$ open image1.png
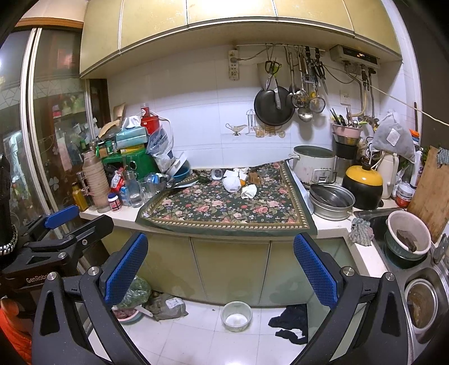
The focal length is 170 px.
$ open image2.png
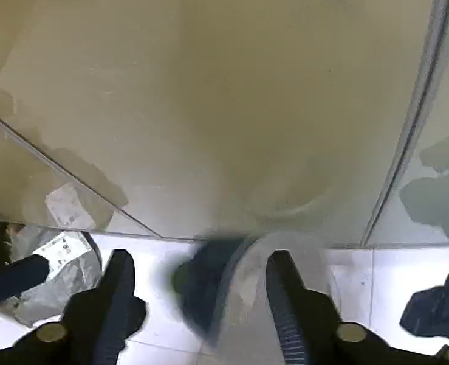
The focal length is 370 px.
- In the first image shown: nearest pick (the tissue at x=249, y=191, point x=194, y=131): the tissue at x=249, y=191
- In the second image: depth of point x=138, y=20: 155 millimeters
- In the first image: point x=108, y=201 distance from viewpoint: 738 millimeters
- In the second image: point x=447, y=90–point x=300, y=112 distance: 89 millimeters
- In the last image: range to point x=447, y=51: 146 millimeters
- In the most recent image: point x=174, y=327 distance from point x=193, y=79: 538 millimeters
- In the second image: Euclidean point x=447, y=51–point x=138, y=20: 145 millimeters
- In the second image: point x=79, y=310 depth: 85 millimeters
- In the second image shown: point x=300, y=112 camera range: 217 millimeters
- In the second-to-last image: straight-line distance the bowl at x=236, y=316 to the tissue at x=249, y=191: 809 millimeters
